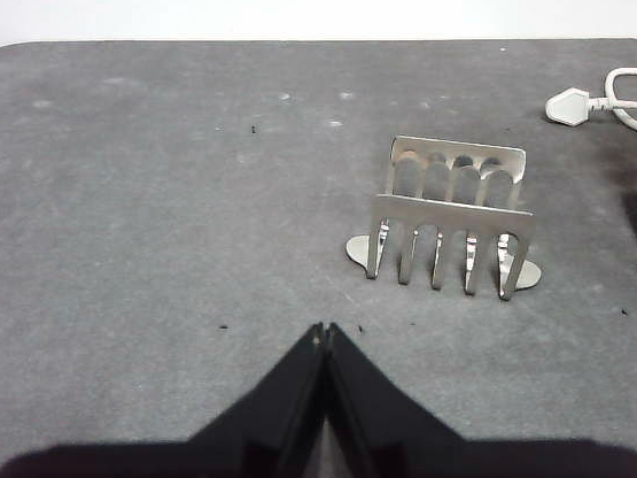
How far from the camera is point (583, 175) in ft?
1.342

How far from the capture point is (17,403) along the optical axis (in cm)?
23.7

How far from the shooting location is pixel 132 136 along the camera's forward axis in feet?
1.495

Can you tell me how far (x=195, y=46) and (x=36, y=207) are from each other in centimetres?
37.4

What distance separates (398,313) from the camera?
0.285m

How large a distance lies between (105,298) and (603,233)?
1.034 feet

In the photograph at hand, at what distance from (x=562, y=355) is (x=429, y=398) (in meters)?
0.076

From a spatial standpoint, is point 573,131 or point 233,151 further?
point 573,131

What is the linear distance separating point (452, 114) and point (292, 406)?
0.458 meters

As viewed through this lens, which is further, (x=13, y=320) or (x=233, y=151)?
(x=233, y=151)

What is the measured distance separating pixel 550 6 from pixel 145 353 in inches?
27.67

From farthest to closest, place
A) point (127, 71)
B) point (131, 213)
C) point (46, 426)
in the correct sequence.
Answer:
point (127, 71) > point (131, 213) > point (46, 426)

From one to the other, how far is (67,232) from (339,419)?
0.296 m

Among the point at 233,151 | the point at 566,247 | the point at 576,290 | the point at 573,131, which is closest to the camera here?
the point at 576,290

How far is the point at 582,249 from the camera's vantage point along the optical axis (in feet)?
1.094

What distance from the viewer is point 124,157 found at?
0.422 metres

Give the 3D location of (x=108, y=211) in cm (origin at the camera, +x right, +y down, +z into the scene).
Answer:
(-14.4, -1.9, 36.0)

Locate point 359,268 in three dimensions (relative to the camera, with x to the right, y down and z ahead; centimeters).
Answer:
(2.5, 1.8, 31.5)

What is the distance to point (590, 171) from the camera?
0.414m

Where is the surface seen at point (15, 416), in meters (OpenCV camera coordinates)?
(-0.133, 0.078, 0.231)

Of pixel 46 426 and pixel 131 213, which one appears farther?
pixel 131 213

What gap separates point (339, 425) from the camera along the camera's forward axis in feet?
0.329

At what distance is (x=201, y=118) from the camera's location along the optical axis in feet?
1.597
